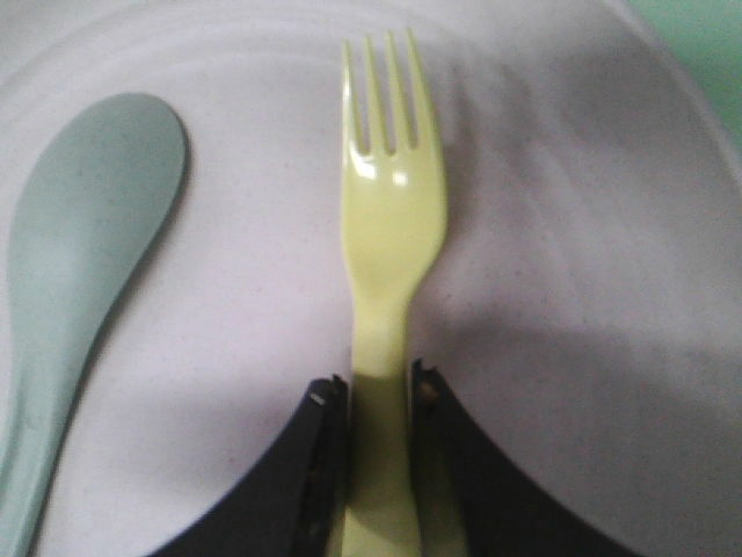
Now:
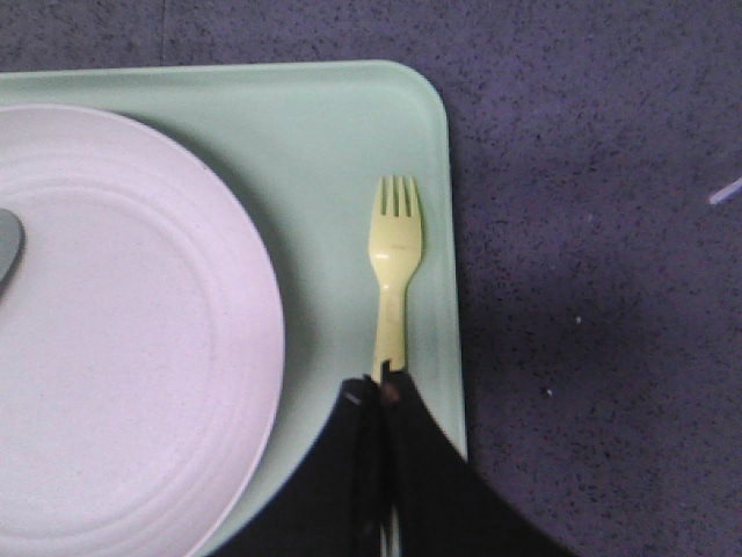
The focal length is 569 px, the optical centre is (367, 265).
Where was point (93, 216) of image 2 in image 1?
[317, 112]
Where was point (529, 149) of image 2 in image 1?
out of view
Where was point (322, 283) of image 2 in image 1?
out of view
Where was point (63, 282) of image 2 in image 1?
[264, 240]
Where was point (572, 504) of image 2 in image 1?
out of view
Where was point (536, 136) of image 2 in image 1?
out of view
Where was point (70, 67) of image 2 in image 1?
out of view
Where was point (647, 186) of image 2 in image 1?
out of view
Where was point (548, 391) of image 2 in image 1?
out of view
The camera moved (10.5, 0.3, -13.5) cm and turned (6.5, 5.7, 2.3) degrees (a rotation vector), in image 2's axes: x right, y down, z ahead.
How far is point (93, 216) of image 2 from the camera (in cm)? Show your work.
Match in image 1: (317, 112)
Lens distortion: small
With the camera's turn undone = (317, 112) rotated by (-6.5, -5.7, -2.3) degrees = (256, 181)
Parallax in x = 256 - 93 = 163 px
Pixels from centre = 256 - 367 = -111 px
Depth = (focal length * move right - pixels from centre * move ahead) / parallax = (569 * 10.5 - (-111) * (-13.5)) / 163 = (5974.5 - 1498.5) / 163 = 4476 / 163 = 27.5 cm
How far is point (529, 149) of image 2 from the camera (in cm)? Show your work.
Match in image 1: out of view, so can't triangulate
Depth ≈ 29.1 cm
